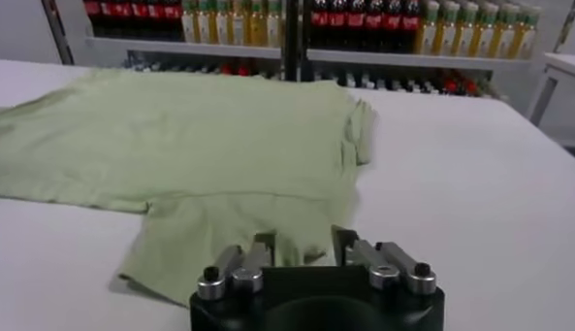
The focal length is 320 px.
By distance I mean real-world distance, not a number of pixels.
1. What's the as-the-crow-flies distance from point 104,290 to point 479,9? No need to be exact.
Just about 145 cm.
2. How far are point 300,67 and point 480,82 from each other? No need to be exact.
The distance is about 83 cm.
3. Compute the depth of point 515,41 in camera coordinates. No need to be exact.
That's 119 cm.
4. Tell me the distance between the camera and point 480,82. No need to be exact.
I'd say 141 cm.
5. Say whether point 104,290 is located less than 12 cm from the camera that shot this.
No
6. Determine whether point 300,67 or point 214,81 is closer to the camera.
That would be point 214,81.
7. how far away is point 399,102 from the camera in this shot
No need to be exact.
Roughly 59 cm from the viewpoint.
